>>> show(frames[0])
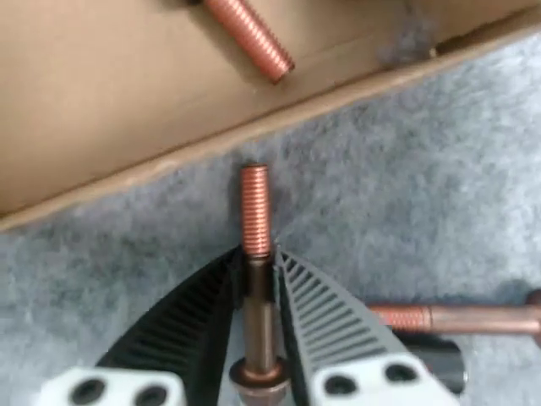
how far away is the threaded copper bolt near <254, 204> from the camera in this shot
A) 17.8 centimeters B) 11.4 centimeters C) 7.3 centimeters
B)
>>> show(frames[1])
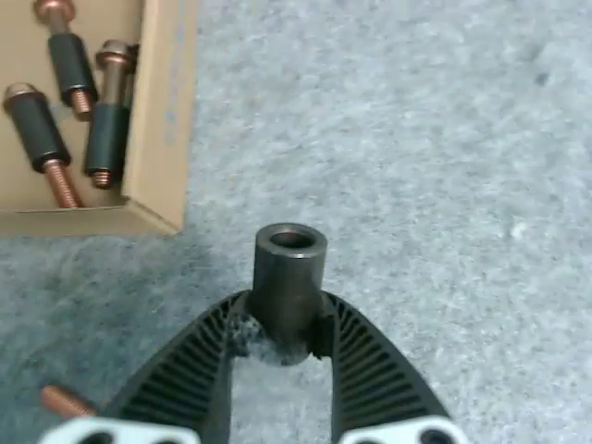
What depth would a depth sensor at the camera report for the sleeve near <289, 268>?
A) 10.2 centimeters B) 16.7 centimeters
A)
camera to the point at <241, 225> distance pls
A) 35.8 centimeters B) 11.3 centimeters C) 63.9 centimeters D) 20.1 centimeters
D)
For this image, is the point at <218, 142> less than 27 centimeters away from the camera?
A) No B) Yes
B)
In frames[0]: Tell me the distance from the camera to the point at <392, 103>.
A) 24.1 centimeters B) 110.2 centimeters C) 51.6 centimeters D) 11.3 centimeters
D)
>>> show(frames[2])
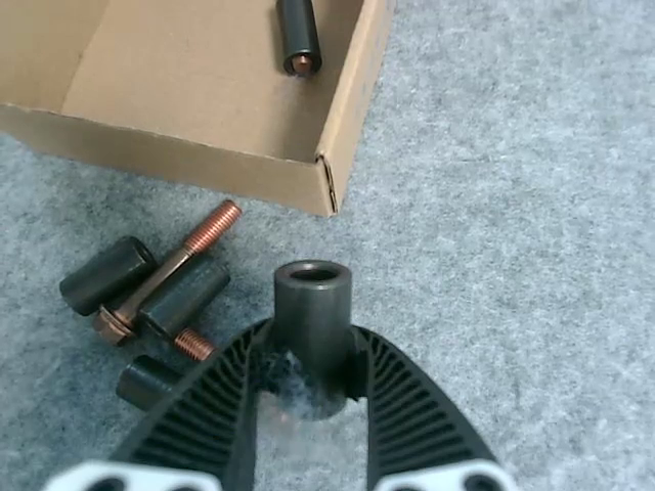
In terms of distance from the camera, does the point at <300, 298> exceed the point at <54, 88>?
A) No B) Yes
A)
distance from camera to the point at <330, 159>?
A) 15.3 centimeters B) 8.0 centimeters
A)
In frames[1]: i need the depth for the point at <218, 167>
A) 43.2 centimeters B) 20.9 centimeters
B)
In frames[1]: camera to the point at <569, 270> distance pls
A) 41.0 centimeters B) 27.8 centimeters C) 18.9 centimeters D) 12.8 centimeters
C)
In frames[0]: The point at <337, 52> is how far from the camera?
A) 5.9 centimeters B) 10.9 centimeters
B)
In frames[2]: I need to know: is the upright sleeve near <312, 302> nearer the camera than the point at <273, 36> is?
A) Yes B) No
A)
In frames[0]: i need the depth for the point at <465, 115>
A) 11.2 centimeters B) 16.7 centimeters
A)
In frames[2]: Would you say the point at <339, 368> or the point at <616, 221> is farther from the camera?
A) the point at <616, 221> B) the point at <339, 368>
A)
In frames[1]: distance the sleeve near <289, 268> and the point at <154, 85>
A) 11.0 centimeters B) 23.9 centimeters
A)
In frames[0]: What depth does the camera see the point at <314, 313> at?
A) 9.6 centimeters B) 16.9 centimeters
A)
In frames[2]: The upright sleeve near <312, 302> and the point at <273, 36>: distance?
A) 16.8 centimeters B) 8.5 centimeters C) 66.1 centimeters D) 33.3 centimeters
A)
